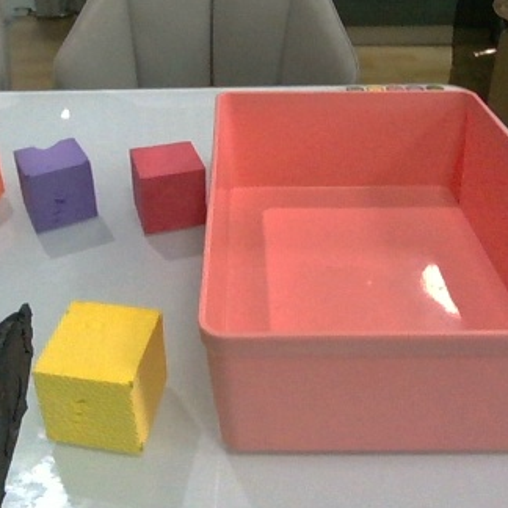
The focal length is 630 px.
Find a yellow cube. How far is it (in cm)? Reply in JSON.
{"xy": [97, 375], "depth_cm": 35.2}
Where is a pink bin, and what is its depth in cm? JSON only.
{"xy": [400, 267], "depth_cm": 52.5}
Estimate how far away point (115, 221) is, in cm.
59.7
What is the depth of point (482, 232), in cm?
54.9
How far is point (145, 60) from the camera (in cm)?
105.2
